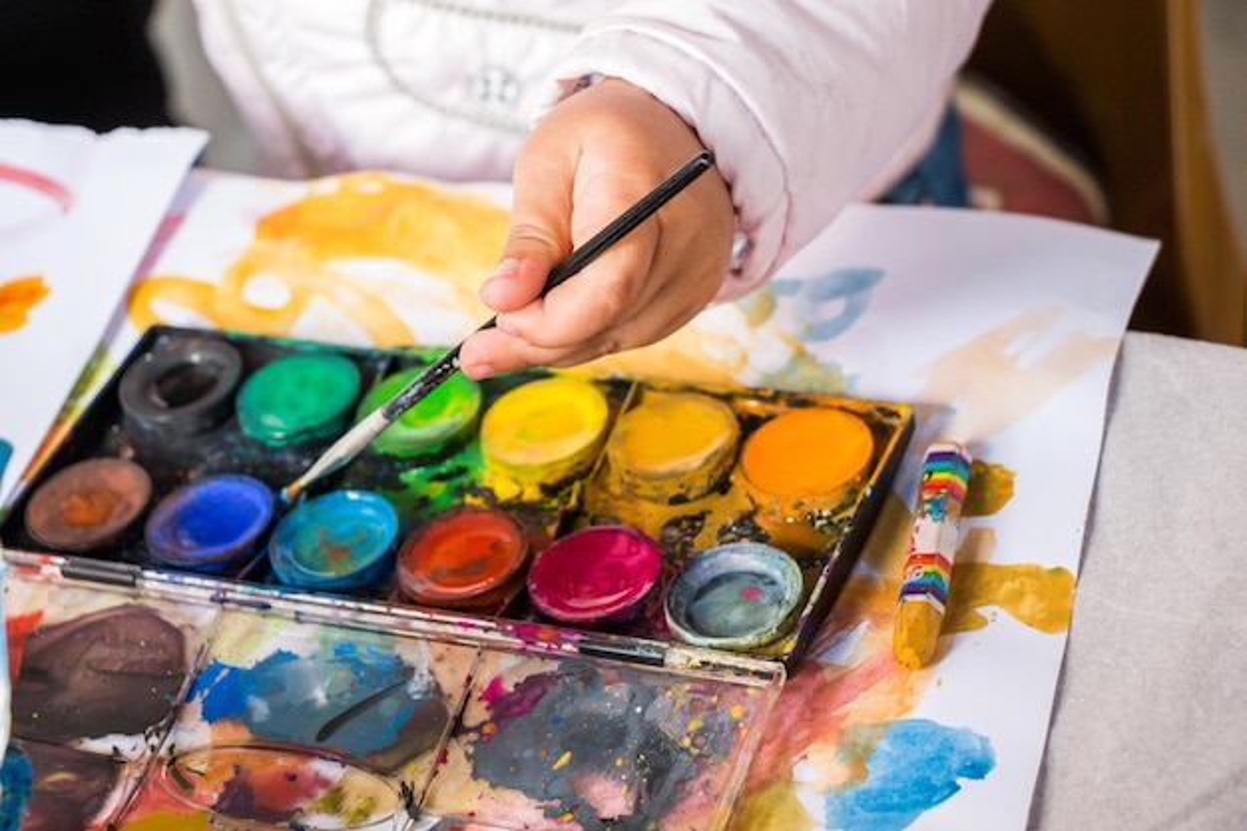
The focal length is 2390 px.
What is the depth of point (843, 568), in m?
0.50
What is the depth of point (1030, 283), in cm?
57.1
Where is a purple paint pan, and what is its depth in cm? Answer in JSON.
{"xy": [594, 576], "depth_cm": 50.5}
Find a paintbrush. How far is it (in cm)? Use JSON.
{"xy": [449, 359], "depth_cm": 50.8}
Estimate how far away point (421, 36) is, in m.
0.64
